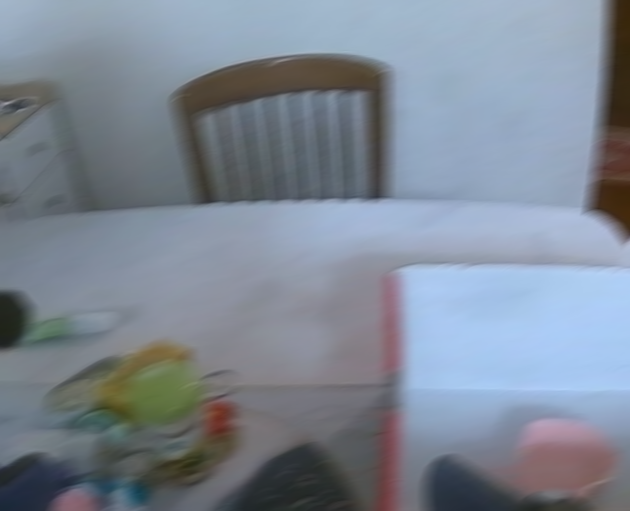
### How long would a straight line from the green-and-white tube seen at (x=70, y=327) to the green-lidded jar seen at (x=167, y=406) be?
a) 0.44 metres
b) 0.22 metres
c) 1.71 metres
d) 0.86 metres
b

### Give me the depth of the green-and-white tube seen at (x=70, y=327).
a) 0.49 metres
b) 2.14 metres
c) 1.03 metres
a

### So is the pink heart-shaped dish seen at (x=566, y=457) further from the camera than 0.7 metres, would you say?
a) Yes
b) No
b

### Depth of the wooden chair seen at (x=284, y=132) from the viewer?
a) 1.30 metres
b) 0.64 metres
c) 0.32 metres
a

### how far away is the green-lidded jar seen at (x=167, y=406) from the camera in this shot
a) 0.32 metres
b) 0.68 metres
a

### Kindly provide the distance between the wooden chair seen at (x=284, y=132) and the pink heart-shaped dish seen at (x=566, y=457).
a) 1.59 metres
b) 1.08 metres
b

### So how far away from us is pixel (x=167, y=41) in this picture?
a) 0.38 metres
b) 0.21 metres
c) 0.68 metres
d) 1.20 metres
d

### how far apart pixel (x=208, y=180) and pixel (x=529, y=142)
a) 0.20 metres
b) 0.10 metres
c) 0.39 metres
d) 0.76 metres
d

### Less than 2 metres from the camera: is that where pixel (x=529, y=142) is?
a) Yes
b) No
a

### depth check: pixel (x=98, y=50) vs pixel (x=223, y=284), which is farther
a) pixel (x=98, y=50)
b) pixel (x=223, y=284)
a

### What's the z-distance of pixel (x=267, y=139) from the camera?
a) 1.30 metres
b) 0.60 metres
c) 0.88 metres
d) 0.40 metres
a

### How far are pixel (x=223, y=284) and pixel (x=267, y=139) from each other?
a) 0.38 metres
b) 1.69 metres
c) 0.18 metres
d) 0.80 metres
d

